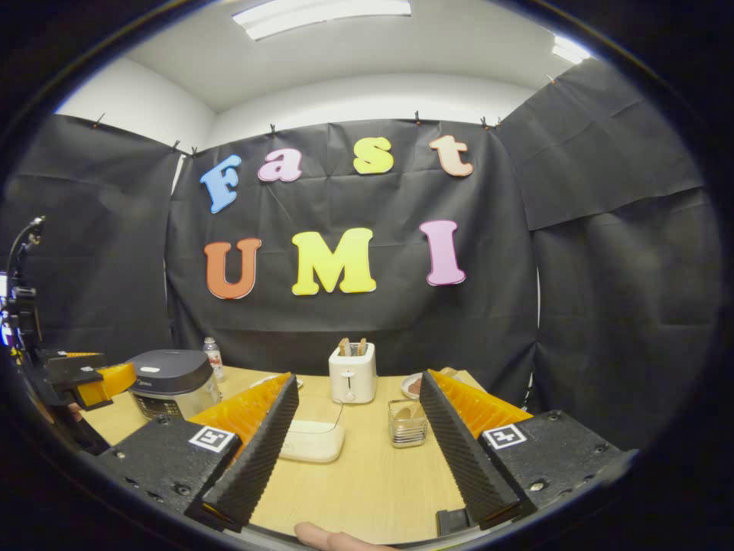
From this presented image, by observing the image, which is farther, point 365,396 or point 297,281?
point 297,281

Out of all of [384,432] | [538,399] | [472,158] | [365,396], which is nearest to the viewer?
[384,432]

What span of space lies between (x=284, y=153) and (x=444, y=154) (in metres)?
0.823

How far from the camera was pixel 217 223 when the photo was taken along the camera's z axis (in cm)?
104.3

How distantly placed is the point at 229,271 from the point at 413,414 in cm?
99.4

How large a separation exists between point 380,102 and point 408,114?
22.0cm

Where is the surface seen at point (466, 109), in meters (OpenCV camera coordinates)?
(0.679, -1.248, 1.171)

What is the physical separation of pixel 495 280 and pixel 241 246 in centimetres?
114.0

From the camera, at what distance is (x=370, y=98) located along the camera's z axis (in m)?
1.208

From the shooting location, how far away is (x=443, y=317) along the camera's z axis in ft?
3.142

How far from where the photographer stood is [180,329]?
98.3 cm

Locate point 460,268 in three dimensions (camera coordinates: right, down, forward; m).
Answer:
(0.393, -0.032, 0.981)

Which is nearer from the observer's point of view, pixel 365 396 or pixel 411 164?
pixel 365 396

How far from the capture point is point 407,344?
955mm

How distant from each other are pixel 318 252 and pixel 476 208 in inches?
29.28

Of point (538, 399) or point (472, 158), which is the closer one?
point (538, 399)

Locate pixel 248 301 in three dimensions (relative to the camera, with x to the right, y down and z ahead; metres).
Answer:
(-0.521, 0.131, 0.994)

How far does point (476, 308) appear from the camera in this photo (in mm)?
952

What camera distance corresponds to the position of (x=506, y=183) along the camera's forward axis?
40.24 inches

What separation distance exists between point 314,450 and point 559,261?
1092 millimetres

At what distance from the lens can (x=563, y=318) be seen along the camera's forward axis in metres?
0.750

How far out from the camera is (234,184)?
3.491 feet

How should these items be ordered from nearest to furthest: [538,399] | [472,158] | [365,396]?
[365,396] → [538,399] → [472,158]
